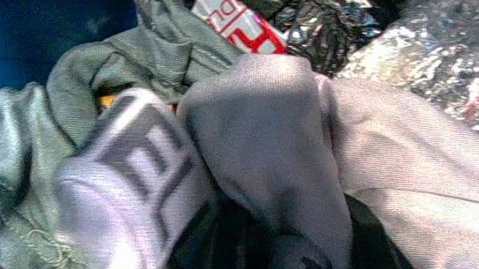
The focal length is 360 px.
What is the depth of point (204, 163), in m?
0.101
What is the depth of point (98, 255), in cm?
7.9
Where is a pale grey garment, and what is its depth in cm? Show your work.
Position in the image: (136, 186)
Edges: (69, 237), (194, 223)
Apparent span = √((194 - 69)² + (237 - 223)²) = 126 px
True span ≈ 2.9 cm
Depth = focal length · true span / apparent span = 360 · 2.9 / 126 = 8.3 cm
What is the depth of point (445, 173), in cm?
10.6
